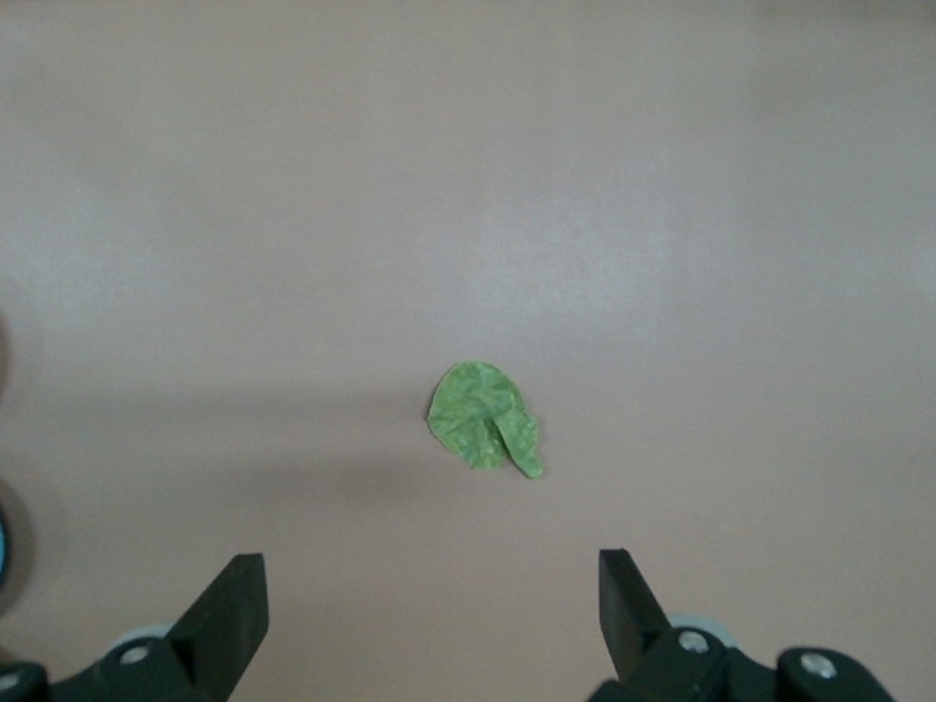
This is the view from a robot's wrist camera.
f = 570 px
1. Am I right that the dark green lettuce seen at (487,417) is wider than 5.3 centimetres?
Yes.
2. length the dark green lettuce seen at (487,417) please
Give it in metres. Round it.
Roughly 0.15 metres.
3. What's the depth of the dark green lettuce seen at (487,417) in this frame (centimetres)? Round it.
Roughly 60 centimetres.
